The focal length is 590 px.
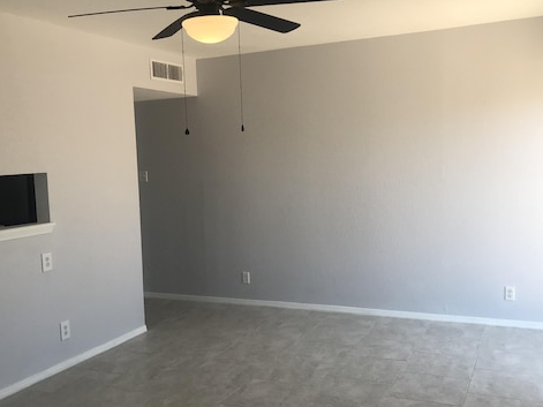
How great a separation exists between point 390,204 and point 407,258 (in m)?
0.49

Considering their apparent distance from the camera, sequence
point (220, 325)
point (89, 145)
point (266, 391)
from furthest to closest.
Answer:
point (220, 325), point (89, 145), point (266, 391)

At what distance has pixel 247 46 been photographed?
17.1 ft

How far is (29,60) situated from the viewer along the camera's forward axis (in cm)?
381

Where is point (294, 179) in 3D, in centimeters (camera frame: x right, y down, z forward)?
(21, -22, 546)

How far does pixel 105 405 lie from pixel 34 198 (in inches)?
58.6

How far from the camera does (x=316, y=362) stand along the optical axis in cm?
412

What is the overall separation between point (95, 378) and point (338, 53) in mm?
3304

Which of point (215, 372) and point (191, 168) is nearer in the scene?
point (215, 372)

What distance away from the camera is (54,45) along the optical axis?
4006mm

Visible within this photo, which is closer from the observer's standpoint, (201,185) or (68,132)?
(68,132)

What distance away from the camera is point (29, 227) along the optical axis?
3.80m

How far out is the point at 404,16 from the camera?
4.28m

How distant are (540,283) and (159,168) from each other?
366 centimetres

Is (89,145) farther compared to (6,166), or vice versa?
(89,145)

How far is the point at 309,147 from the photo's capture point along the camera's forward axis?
537cm

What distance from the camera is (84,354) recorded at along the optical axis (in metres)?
4.28

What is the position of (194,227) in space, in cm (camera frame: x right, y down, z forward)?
(-78, 25, 593)

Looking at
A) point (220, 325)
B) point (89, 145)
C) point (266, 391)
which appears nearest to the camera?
point (266, 391)

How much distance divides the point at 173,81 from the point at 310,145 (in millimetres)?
1403

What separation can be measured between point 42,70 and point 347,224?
2.83 metres

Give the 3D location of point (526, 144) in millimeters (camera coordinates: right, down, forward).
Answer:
(1972, -455, 4626)

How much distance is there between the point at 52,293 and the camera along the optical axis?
4.00 metres
